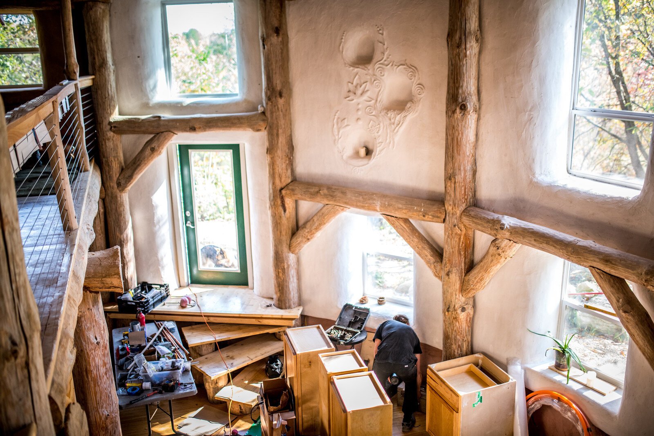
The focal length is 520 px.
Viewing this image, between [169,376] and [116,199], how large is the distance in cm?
270

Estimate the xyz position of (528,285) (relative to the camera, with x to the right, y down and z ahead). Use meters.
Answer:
(1.89, 0.63, 4.86)

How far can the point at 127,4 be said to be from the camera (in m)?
6.40

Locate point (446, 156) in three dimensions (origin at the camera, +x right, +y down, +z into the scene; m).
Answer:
(1.15, -0.59, 5.00)

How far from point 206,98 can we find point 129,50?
43.5 inches

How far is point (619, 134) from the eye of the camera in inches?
160

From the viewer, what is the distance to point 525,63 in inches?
175

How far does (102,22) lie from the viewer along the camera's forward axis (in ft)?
20.7

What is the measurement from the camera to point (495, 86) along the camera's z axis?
15.3ft

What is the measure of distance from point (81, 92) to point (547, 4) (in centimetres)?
507

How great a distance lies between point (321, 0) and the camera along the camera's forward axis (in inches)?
225

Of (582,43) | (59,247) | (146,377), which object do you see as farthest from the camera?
(146,377)

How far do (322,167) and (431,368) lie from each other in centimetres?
257

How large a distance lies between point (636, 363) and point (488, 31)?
301 cm

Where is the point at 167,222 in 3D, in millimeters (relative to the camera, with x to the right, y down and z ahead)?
(-2193, 56, 7156)

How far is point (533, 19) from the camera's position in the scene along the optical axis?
4.32m

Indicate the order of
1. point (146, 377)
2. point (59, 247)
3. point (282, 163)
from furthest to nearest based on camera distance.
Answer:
point (282, 163), point (146, 377), point (59, 247)

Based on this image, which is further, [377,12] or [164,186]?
[164,186]

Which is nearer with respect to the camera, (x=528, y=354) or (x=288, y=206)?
(x=528, y=354)

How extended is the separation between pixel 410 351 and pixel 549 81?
294 centimetres

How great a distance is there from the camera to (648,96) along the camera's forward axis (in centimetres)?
382

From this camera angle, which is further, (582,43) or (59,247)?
(582,43)

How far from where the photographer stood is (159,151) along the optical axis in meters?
6.61
